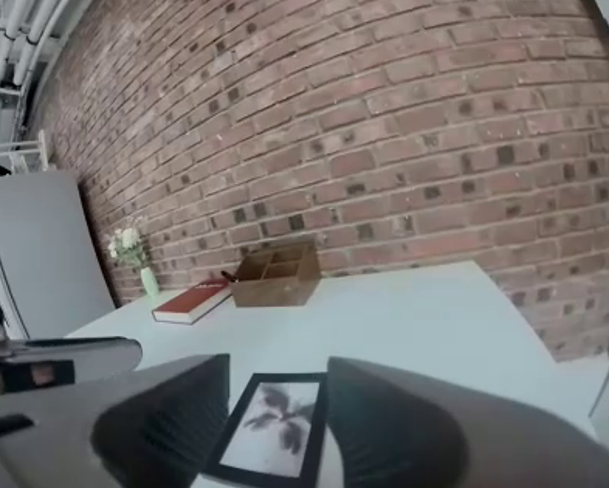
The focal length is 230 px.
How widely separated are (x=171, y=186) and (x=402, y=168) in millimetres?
739

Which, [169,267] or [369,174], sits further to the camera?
[169,267]

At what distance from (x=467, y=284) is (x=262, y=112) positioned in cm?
62.9

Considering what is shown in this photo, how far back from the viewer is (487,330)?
276 mm

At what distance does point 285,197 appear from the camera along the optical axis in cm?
62.1

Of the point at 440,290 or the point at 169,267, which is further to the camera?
the point at 169,267

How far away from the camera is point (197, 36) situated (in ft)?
1.827

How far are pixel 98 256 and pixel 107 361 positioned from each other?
1.436 meters

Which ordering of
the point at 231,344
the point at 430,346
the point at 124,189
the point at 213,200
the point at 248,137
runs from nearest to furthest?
the point at 430,346 < the point at 231,344 < the point at 248,137 < the point at 213,200 < the point at 124,189

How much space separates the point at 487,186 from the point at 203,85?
0.815 metres

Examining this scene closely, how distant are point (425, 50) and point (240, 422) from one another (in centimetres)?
74.9

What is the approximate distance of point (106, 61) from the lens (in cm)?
69.6

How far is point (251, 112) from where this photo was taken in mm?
583

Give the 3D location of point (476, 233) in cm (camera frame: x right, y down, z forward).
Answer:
(40.4, -2.6, 49.0)

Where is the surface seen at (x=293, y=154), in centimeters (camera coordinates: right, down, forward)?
(-2.6, -23.3, 58.2)

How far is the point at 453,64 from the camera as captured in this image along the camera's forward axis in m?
0.406

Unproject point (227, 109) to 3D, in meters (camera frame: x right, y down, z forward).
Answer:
(-0.218, -0.395, 0.602)

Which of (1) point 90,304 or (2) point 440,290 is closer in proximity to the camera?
(2) point 440,290

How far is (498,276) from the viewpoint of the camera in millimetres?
493

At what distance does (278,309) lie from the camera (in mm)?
520

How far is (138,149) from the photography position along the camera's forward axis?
0.755 meters

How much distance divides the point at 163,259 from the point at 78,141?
0.938 meters

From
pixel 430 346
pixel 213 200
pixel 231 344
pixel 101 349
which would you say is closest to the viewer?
pixel 101 349
